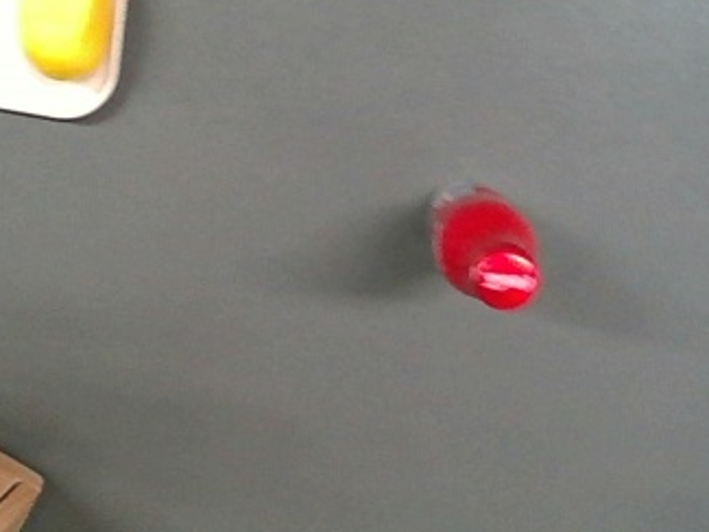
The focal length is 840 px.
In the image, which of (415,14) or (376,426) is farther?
(376,426)

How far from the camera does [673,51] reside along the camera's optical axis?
0.535 meters

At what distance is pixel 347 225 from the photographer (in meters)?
0.559

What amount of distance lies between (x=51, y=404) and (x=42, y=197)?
0.147 metres

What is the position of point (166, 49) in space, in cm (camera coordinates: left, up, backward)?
(12.0, 13.9, -53.9)

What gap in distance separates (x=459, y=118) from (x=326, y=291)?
14.3 cm

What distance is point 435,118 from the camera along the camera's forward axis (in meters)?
0.545

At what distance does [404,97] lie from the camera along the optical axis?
543 mm

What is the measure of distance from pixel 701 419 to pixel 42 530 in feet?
1.564

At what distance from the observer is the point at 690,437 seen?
1.913 ft

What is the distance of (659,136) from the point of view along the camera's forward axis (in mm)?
545

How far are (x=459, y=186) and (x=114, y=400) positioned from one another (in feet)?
0.920

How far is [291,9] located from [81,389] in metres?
0.296

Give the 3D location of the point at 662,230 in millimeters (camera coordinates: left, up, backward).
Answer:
(-202, 24, -556)

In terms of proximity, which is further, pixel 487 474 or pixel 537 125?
pixel 487 474

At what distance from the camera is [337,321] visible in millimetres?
571

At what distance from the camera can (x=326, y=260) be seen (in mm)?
564

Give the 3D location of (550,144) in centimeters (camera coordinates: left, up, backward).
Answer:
(-12.6, 7.8, -54.7)

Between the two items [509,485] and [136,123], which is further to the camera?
[509,485]

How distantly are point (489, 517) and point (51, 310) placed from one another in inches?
13.40

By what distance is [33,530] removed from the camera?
0.606 meters
